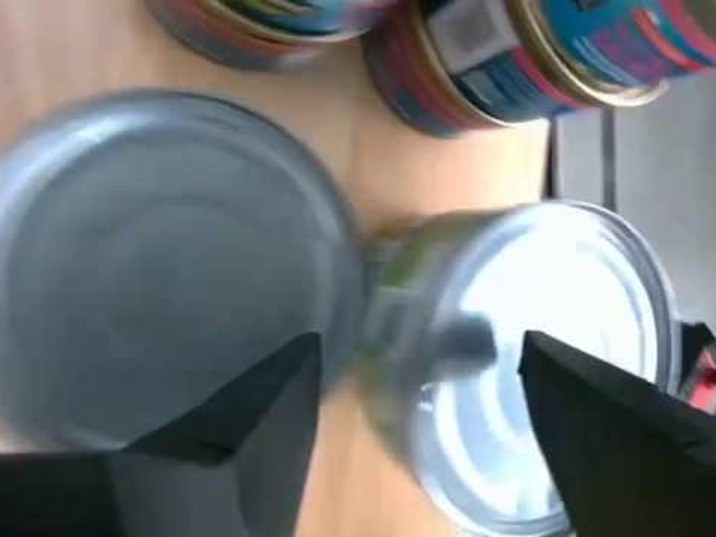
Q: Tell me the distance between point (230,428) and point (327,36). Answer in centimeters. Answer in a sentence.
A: A straight line from point (230,428) to point (327,36) would be 13.0 centimeters long.
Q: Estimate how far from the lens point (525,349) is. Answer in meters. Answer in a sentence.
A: The estimated depth of point (525,349) from the camera is 0.100 meters.
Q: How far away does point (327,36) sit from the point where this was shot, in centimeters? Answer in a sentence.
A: Point (327,36) has a depth from the camera of 15.3 centimeters.
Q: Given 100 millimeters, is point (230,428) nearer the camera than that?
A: yep
